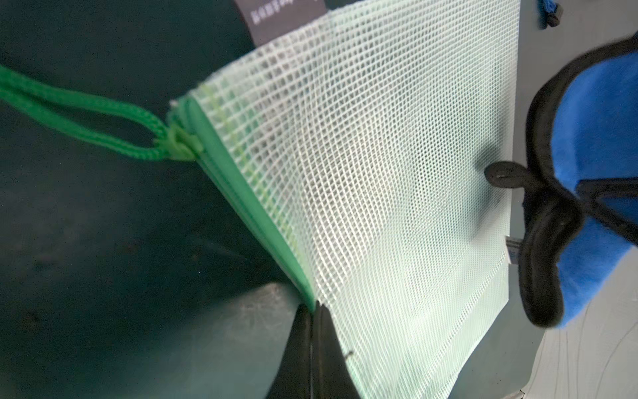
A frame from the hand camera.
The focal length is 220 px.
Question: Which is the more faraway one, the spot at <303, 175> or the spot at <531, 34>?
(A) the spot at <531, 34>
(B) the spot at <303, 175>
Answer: A

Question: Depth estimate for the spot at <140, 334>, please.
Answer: 3 inches

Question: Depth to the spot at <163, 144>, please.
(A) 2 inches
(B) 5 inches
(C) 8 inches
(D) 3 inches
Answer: D

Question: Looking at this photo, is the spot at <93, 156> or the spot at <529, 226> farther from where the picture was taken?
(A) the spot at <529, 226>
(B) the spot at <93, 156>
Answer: A

